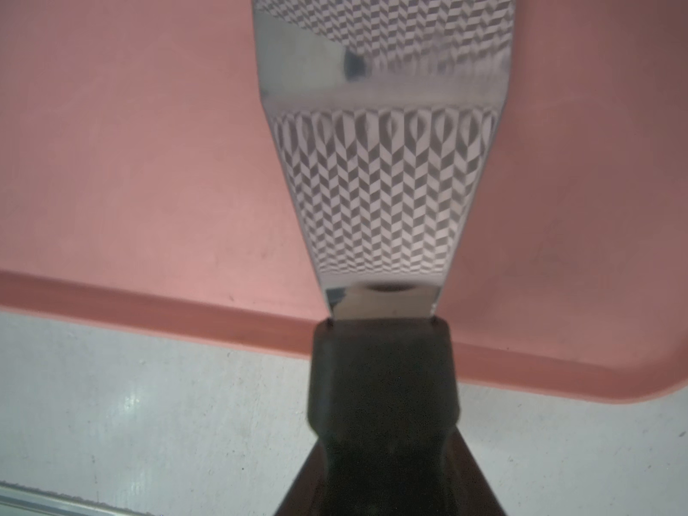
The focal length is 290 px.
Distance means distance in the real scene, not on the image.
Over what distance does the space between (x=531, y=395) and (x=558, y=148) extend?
0.333ft

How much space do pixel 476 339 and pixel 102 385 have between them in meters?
0.180

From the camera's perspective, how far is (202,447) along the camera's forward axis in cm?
16.1

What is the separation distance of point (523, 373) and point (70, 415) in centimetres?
22.4

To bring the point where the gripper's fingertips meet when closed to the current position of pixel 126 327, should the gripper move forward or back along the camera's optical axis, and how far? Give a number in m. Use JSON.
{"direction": "forward", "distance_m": 0.022}

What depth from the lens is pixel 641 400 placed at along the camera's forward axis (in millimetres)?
105

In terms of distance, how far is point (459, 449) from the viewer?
6.2cm

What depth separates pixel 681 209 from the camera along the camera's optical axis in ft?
0.287

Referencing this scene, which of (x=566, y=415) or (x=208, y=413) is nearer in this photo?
(x=566, y=415)

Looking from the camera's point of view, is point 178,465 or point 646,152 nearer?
point 646,152

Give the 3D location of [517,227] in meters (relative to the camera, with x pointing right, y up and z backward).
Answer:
(0.060, 0.010, -0.095)

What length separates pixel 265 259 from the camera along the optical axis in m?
0.109

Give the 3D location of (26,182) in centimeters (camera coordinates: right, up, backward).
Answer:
(-10.8, 2.4, -10.9)

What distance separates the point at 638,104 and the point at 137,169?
157mm

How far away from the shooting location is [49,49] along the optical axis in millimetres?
92

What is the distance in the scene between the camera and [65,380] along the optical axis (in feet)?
0.494

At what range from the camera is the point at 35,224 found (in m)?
0.114

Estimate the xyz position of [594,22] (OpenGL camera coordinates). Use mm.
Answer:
(66, 58, -73)

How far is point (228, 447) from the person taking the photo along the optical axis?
15.9cm

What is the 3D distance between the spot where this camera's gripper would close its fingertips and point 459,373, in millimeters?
42

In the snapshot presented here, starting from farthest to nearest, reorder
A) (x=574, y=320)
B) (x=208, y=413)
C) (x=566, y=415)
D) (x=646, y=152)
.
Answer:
(x=208, y=413) > (x=566, y=415) > (x=574, y=320) > (x=646, y=152)

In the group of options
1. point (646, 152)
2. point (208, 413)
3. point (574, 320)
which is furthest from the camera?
point (208, 413)

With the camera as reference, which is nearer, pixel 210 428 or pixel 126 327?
pixel 126 327

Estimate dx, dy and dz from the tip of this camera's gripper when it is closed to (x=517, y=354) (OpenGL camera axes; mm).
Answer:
(65, 16, -21)

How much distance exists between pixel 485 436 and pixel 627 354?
2.81 inches

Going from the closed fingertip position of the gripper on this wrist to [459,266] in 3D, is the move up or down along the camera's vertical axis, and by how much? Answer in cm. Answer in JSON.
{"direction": "up", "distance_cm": 5.1}
